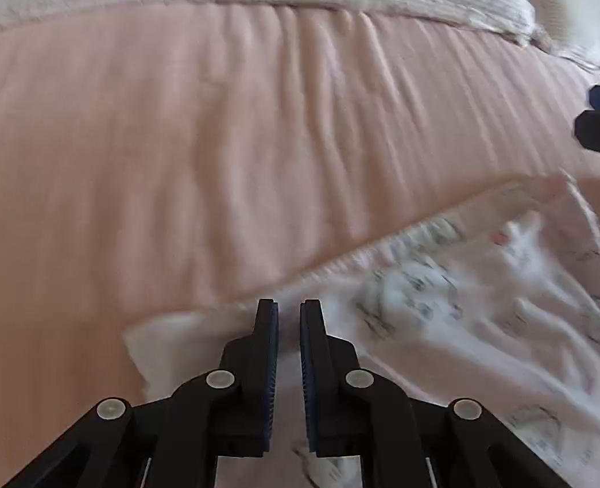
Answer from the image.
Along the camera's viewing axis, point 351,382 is 7.8 centimetres out.
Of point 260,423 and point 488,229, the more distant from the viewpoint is point 488,229.
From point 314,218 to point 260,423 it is 9.9 centimetres.
